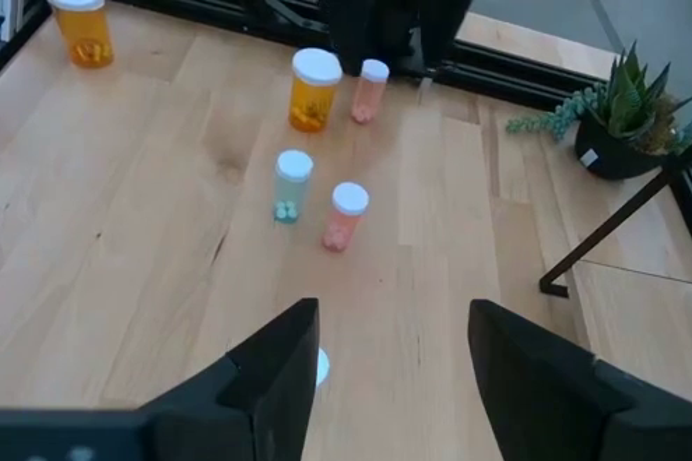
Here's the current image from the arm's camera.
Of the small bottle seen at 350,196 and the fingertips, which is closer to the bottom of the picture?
the fingertips

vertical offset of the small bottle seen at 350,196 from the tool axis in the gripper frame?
down: 2.5 cm

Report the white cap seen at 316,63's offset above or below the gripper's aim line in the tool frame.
up: 6.9 cm

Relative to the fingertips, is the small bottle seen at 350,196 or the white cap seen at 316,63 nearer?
small bottle

